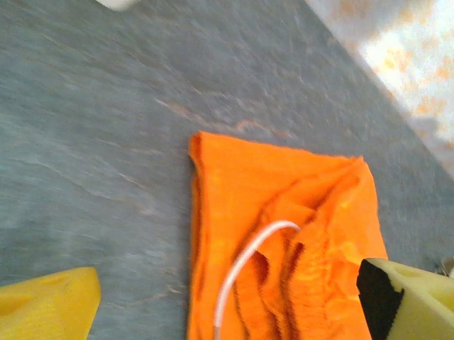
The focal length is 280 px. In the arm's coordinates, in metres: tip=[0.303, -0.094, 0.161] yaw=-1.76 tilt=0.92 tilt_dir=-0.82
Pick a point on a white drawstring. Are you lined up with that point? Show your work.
White drawstring: pixel (239, 263)
Going straight down, the gripper lands at: (108, 255)
Gap right in the image ≈ 0.100 m
Gap up in the image ≈ -0.008 m
Image right, in the arm's axes = (cos(yaw), sin(yaw)) = (cos(-1.76), sin(-1.76)) = (-0.188, -0.982)
Image up, in the arm's axes = (-sin(yaw), cos(yaw)) = (0.982, -0.188)
Move = gap right · image right + gap up · image up = 0.100 · (-0.188, -0.982) + (-0.008) · (0.982, -0.188) = (-0.027, -0.097) m
New position = tip + move = (0.303, -0.094) + (-0.027, -0.097) = (0.276, -0.191) m
Length of the move = √((-0.027)² + (-0.097)²) = 0.101 m
Lined up (within 0.02 m)? 0.101 ≥ 0.02, so no
